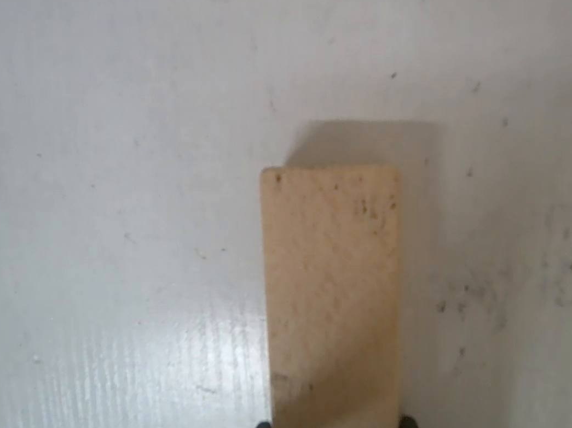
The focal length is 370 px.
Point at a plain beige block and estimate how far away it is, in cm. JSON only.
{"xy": [354, 387], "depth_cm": 7.9}
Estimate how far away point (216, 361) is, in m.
0.104
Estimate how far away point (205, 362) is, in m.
0.105
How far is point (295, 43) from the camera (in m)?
0.085
